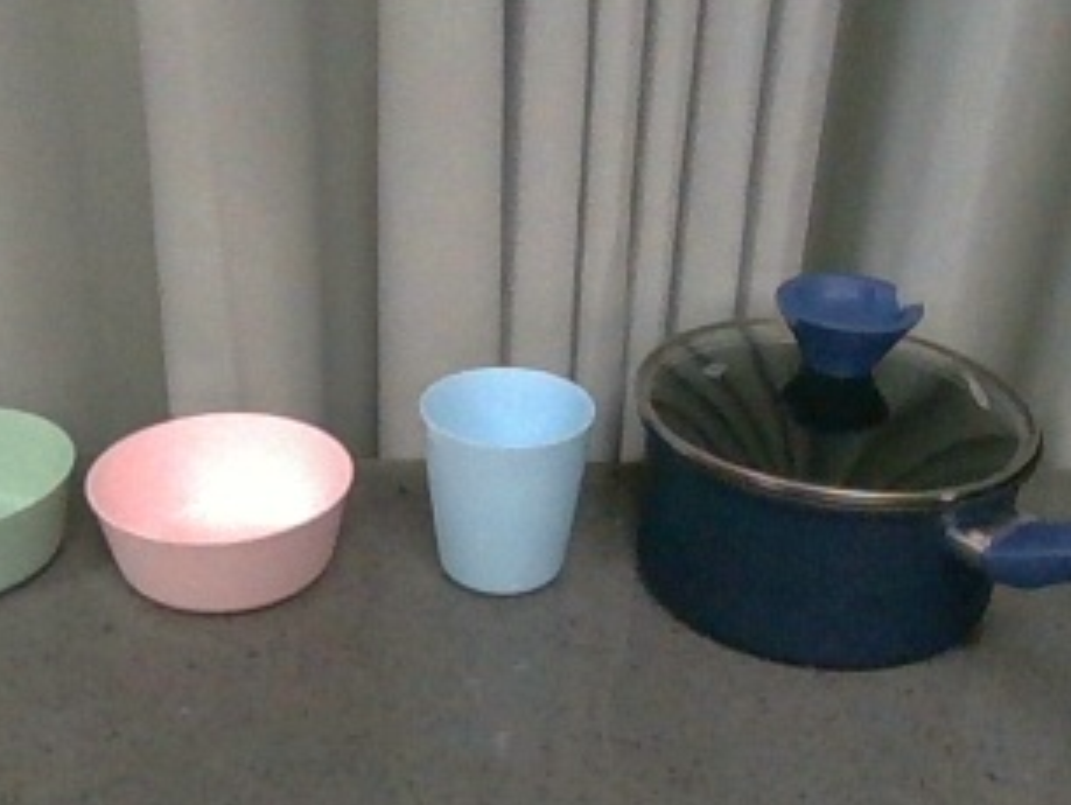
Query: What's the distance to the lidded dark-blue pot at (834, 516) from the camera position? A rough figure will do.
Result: Estimated at 53 cm.
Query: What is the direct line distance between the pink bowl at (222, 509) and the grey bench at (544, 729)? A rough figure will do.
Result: About 21 cm.
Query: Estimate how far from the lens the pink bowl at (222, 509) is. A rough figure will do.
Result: The camera is 67 cm from the pink bowl at (222, 509).
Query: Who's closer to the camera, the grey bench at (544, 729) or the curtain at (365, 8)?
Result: Looks like the grey bench.
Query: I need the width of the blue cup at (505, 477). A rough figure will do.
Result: The blue cup at (505, 477): about 7 cm.
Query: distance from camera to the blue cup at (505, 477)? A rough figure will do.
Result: 59 cm from the camera.
